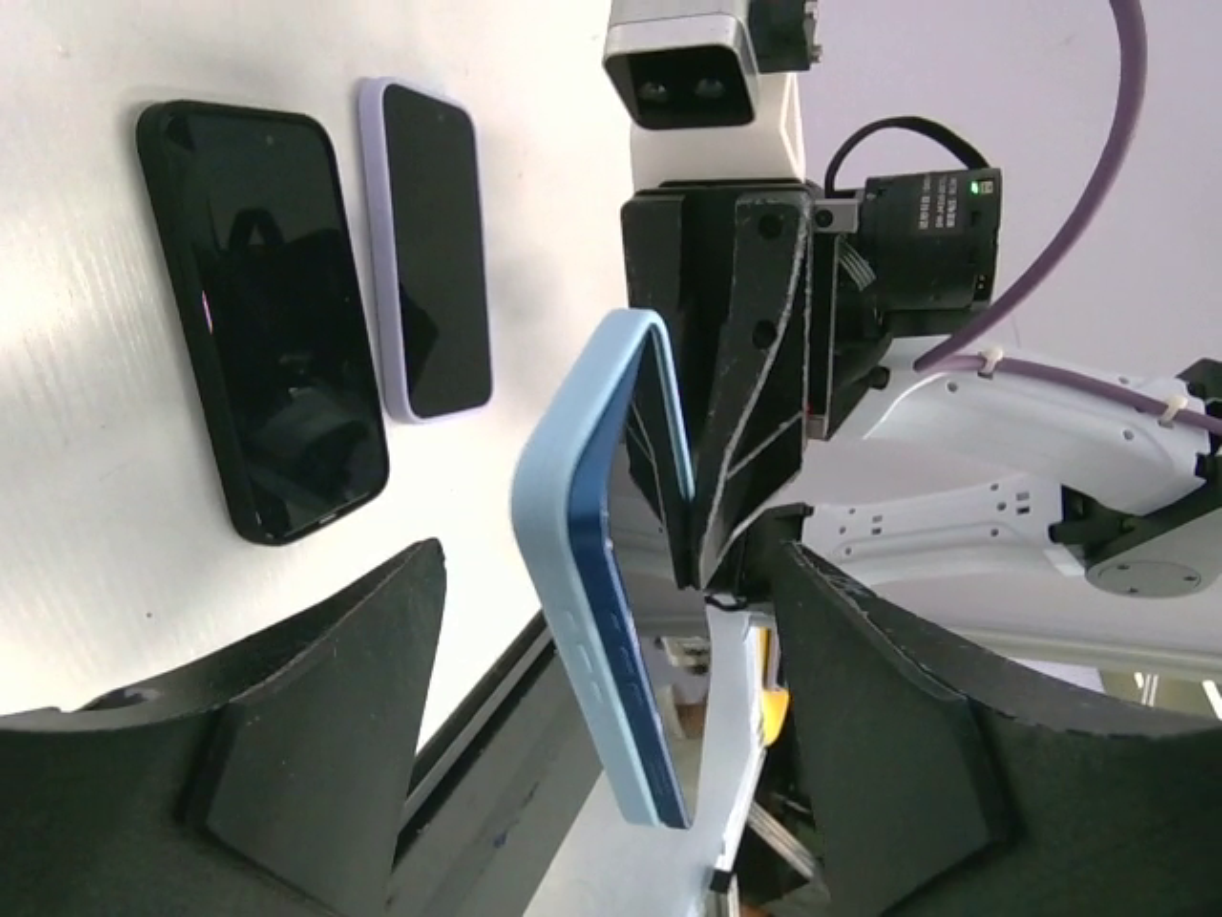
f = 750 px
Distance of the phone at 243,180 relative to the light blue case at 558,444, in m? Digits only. 0.185
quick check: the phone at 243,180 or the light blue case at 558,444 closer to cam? light blue case
